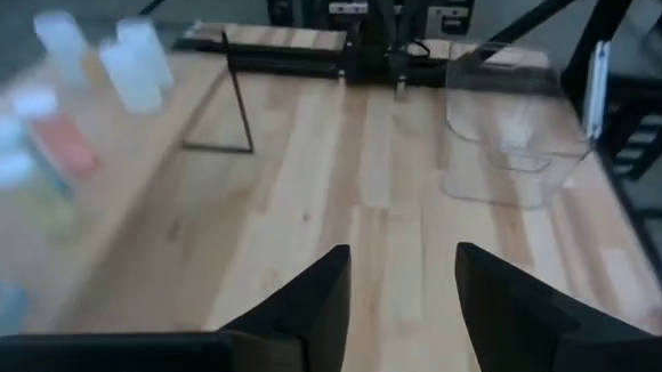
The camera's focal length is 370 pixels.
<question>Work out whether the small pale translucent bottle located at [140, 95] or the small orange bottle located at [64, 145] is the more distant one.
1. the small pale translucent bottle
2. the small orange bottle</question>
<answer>1.</answer>
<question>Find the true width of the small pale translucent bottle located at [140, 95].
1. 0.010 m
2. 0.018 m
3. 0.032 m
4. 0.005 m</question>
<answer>3.</answer>
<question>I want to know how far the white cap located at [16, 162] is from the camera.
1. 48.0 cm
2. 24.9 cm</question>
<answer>2.</answer>
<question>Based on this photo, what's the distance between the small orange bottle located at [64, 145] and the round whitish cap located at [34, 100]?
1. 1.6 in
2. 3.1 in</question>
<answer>1.</answer>
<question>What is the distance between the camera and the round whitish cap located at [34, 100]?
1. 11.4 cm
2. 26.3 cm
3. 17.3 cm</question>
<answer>2.</answer>
